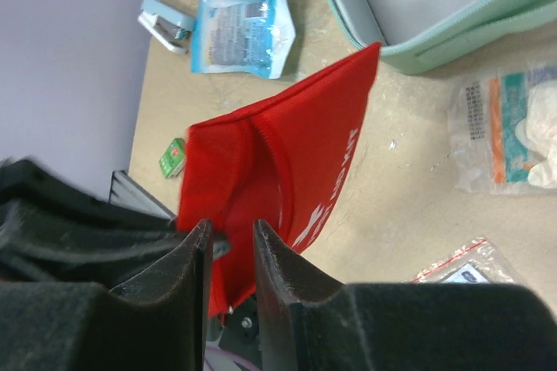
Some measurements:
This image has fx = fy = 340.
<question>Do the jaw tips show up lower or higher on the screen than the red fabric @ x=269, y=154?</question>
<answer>Lower.</answer>
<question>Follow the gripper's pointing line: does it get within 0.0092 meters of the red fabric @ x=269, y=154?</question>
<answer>Nope.</answer>
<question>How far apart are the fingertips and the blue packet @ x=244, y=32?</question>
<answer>Approx. 0.31 meters.</answer>
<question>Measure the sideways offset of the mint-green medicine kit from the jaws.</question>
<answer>0.12 meters right.</answer>
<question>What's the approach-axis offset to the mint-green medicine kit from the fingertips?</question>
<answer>Approx. 0.13 meters.</answer>
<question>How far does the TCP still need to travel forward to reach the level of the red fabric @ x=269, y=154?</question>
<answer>Approx. 0.03 meters.</answer>
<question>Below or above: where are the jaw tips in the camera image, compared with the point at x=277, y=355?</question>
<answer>Above.</answer>
